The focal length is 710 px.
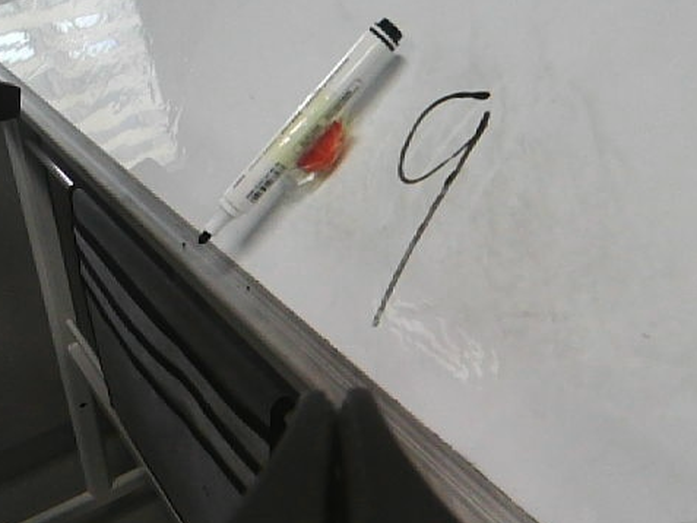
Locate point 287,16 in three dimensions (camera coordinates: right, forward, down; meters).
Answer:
(-0.035, 0.411, -0.141)

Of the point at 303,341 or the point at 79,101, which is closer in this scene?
the point at 303,341

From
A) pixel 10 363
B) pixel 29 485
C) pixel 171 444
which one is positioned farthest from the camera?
pixel 29 485

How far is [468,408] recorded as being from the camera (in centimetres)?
26.1

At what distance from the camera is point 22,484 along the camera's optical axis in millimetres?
1347

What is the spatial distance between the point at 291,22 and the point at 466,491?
27.7cm

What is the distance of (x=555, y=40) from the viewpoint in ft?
0.964

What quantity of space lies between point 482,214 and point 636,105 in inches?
2.66

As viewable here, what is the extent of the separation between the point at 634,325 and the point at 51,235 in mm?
844

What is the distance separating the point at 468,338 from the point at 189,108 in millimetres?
257

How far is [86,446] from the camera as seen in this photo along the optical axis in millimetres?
1195

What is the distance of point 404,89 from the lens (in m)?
0.335

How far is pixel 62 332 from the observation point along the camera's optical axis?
102.0 cm

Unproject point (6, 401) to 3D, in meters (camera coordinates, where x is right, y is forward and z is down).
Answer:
(-0.585, 1.228, 0.238)

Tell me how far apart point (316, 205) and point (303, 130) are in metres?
0.036

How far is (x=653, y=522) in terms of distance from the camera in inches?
8.46

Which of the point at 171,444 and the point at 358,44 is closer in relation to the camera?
the point at 358,44

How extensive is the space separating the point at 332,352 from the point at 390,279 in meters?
0.040

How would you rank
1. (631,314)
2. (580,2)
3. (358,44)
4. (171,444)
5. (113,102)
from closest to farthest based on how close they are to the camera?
(631,314)
(580,2)
(358,44)
(113,102)
(171,444)

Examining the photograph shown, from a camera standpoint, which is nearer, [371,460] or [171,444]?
[371,460]

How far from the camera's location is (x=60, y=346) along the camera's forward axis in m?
1.032

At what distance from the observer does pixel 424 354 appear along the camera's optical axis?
280 mm

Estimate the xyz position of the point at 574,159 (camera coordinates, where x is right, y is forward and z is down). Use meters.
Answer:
(0.085, 0.270, -0.038)
